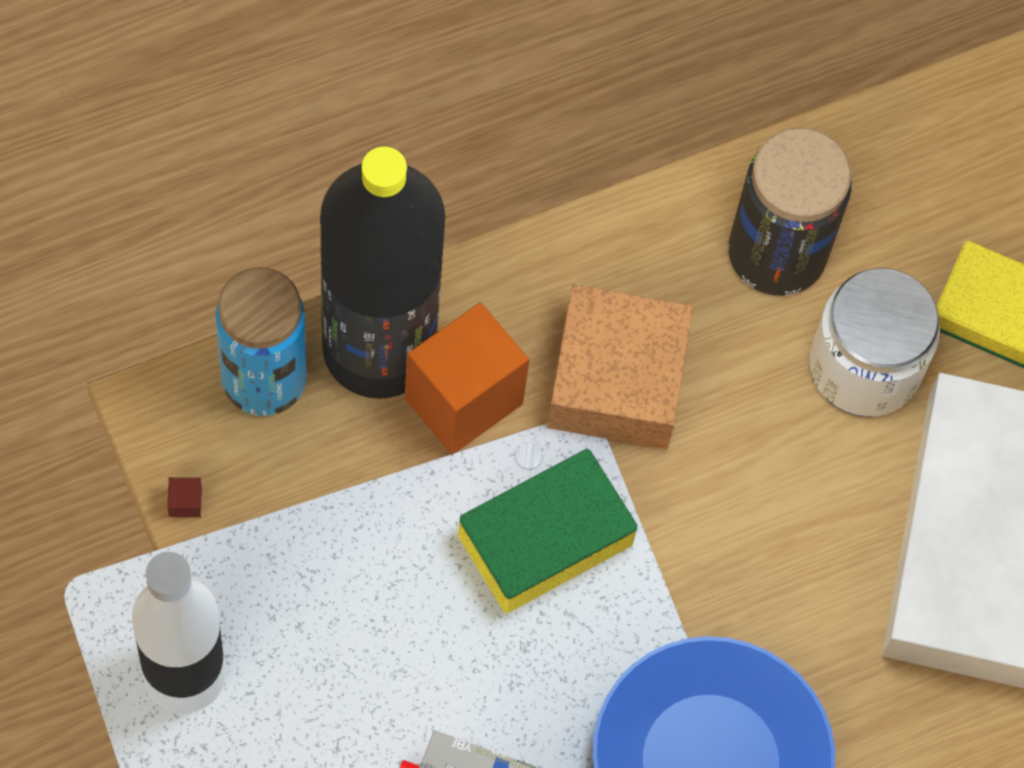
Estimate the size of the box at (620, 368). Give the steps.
Physical span: about 11.0 cm
Opposite edges: (608, 438), (633, 295)
Span in pixels = sqrt((633 - 608)^2 + (438 - 295)^2) = 145 px
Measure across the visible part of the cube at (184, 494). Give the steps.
Physical span: about 2.9 cm
Opposite edges: (183, 516), (185, 477)
Span in pixels = sqrt((185 - 183)^2 + (516 - 477)^2) = 39 px
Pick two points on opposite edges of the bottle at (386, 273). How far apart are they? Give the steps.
Physical span: about 8.6 cm
Opposite edges: (321, 273), (441, 273)
Span in pixels = 441 - 321 = 120 px
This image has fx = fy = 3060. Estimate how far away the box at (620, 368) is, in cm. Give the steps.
Distance from the camera = focal length * physical span / span in pixels = 3060 * 11.0 / 145 = 232.1 cm
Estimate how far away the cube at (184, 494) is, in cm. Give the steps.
Distance from the camera = focal length * physical span / span in pixels = 3060 * 2.9 / 39 = 227.5 cm
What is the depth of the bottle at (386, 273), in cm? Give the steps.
Distance from the camera = focal length * physical span / span in pixels = 3060 * 8.6 / 120 = 219.3 cm
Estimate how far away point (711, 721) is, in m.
2.26
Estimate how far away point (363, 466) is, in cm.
232.8
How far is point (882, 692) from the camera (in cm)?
228.1
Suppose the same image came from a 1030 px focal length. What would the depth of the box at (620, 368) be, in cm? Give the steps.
Distance from the camera = focal length * physical span / span in pixels = 1030 * 11.0 / 145 = 78.1 cm
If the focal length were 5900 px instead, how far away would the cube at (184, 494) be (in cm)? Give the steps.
Distance from the camera = focal length * physical span / span in pixels = 5900 * 2.9 / 39 = 438.7 cm
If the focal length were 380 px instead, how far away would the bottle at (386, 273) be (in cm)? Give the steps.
Distance from the camera = focal length * physical span / span in pixels = 380 * 8.6 / 120 = 27.2 cm
